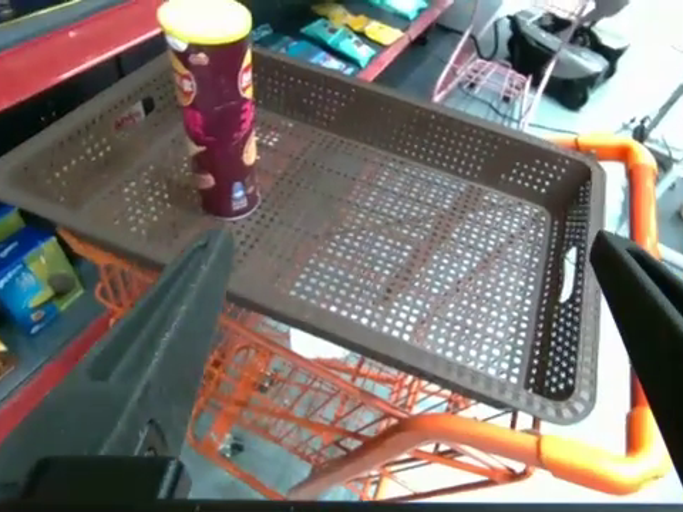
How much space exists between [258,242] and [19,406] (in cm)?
42.6

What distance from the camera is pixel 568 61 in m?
1.844

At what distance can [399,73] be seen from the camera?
1877mm

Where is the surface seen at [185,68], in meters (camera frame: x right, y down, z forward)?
(-0.125, -0.150, 0.385)

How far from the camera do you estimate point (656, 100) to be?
2.104 m

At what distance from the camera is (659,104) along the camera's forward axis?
6.836 feet

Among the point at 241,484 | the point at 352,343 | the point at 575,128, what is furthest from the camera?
the point at 575,128

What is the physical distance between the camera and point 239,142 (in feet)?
1.461

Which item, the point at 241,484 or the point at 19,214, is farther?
the point at 241,484

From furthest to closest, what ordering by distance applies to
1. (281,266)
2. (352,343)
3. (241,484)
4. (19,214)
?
(241,484) > (19,214) > (281,266) > (352,343)

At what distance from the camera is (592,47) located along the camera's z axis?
1.962 m

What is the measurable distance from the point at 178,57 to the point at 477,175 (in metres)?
0.368

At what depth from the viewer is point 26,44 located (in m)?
0.459

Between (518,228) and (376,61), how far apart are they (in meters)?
0.836

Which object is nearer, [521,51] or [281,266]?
[281,266]

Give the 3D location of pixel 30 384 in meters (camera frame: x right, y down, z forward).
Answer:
(-0.413, 0.172, 0.656)

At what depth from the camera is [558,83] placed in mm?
1939

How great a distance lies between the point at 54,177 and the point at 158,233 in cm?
10.7

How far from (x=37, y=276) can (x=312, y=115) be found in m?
0.423

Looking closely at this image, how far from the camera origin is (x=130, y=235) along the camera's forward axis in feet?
1.358

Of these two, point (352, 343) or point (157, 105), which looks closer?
point (352, 343)

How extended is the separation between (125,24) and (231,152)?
8.71 inches

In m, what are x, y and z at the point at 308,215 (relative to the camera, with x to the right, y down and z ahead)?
(-0.038, -0.045, 0.532)
